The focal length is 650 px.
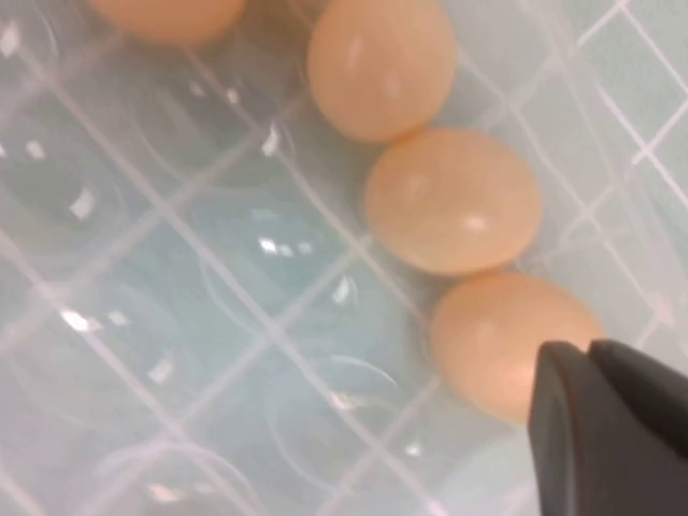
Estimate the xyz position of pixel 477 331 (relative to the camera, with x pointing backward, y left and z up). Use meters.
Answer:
(-0.193, -0.042, -0.020)

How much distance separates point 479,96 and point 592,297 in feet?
0.275

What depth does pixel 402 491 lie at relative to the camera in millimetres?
203

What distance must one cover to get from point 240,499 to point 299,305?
0.059m

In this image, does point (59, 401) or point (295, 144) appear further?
point (295, 144)

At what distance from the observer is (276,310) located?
7.97 inches

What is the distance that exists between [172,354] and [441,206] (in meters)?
0.090

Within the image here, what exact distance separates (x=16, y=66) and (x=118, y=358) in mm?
91

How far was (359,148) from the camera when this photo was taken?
220 millimetres

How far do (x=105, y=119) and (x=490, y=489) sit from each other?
167 millimetres

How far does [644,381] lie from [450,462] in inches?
4.80

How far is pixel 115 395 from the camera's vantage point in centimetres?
18.5

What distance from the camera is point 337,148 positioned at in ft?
0.715

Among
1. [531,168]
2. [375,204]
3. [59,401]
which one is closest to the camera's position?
[59,401]

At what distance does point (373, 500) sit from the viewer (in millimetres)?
200

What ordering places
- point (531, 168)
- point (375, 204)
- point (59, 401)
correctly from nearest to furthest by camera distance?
point (59, 401) < point (375, 204) < point (531, 168)

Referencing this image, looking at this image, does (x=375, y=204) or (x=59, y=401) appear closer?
(x=59, y=401)

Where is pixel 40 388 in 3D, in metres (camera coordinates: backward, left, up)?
(-0.180, 0.081, -0.034)

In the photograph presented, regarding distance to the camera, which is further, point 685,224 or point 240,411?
point 685,224

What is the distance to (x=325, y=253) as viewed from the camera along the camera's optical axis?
0.690 feet

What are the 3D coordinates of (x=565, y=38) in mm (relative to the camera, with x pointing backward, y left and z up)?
(-255, -90, 89)

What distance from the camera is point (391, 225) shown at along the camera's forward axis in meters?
0.199

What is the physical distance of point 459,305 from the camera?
19.9cm
